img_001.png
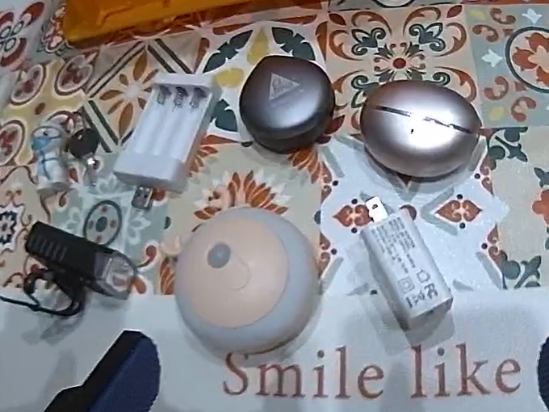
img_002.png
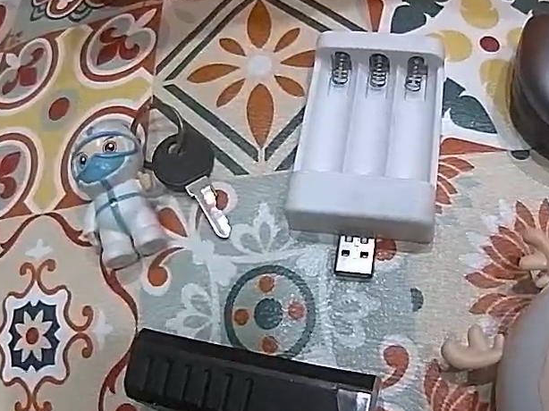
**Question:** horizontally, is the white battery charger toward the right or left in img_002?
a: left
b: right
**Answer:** b

